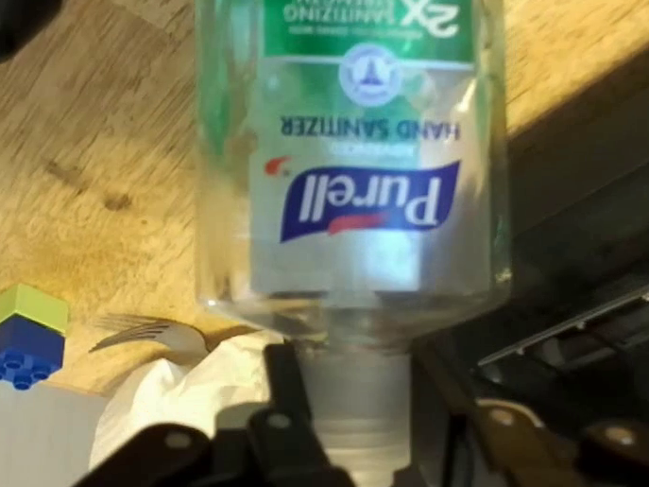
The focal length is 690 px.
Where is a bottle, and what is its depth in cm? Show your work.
Pixel: (356, 198)
Edge pixels: (202, 154), (504, 153)
Size in the image = √((504 − 202)² + (154 − 153)²) = 302 px
Real size ≈ 6.6 cm
Distance from the camera = focal length × real size / size in the image = 690 × 6.6 / 302 = 15.1 cm
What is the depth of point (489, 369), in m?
0.293
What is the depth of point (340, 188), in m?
0.139
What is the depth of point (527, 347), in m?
0.267
